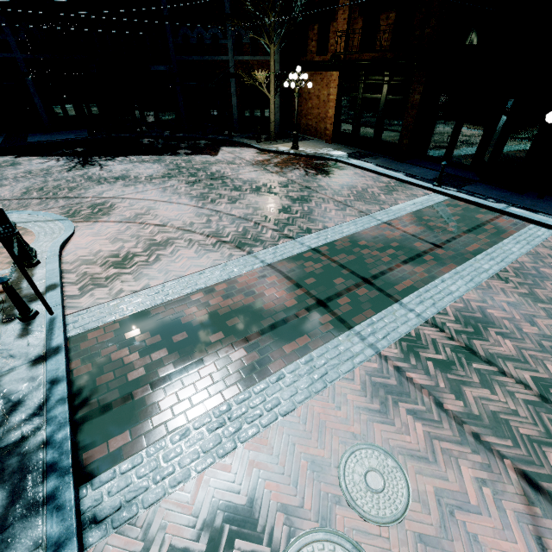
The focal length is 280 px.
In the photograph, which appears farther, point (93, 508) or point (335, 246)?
point (335, 246)

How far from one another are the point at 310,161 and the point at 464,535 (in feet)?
45.6

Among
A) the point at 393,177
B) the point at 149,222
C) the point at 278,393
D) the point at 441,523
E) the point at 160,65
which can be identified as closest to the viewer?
the point at 441,523

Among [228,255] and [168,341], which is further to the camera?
[228,255]

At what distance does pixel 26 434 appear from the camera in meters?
3.32

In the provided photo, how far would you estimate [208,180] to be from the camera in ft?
37.5

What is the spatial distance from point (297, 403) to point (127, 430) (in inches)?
87.0

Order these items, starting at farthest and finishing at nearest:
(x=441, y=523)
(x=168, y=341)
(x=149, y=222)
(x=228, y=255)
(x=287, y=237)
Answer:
(x=149, y=222)
(x=287, y=237)
(x=228, y=255)
(x=168, y=341)
(x=441, y=523)

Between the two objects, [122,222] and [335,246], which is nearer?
[335,246]

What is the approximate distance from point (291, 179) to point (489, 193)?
288 inches

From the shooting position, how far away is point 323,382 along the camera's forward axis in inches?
159

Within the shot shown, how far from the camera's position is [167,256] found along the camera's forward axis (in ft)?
22.1

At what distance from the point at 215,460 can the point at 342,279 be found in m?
4.13

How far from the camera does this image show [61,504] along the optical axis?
278 centimetres

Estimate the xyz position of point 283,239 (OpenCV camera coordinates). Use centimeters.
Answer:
(20, -99, 743)

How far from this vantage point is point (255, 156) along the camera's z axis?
1471 centimetres

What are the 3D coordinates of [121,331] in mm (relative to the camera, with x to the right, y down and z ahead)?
(-2693, 968, 4801)

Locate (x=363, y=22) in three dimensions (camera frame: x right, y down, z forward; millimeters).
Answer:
(4114, -11895, 12969)

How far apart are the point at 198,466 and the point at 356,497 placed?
1774 millimetres

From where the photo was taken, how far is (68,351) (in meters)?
4.46

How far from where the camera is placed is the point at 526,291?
18.8 feet

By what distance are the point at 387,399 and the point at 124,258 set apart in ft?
20.7

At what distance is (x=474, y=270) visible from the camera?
20.8 ft
